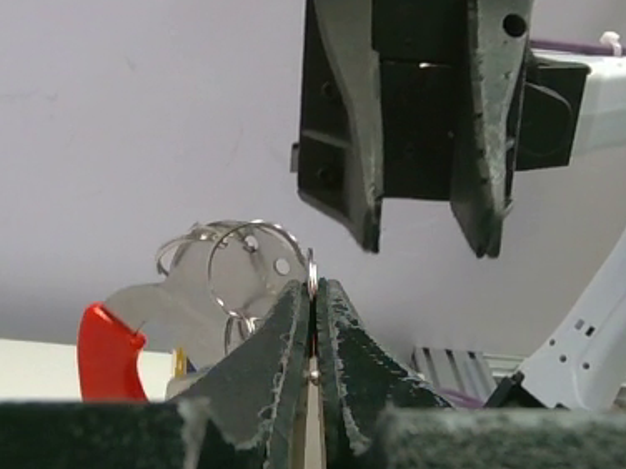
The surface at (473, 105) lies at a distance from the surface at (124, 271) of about 67.6 cm.
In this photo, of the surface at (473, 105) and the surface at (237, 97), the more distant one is the surface at (237, 97).
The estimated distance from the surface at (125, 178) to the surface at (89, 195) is 5.0 cm.
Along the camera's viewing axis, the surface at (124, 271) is 79.8 cm out.
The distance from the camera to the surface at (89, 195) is 76.0 cm.
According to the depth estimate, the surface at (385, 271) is 81.1 cm from the camera.
